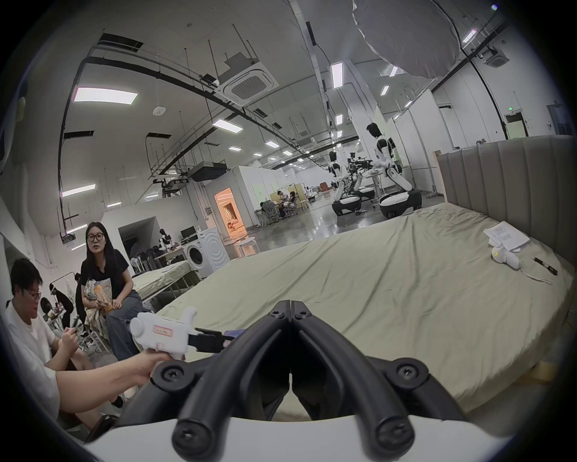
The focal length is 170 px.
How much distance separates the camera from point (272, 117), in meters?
7.08 meters.
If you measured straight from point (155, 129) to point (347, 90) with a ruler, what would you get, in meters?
7.43 meters.
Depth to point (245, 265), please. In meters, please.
1.28 meters.
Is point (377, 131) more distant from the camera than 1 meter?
Yes.
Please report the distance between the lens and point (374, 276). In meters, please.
0.55 meters.
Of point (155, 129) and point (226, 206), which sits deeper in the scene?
Point (226, 206).
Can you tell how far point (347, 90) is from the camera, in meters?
4.75 meters.
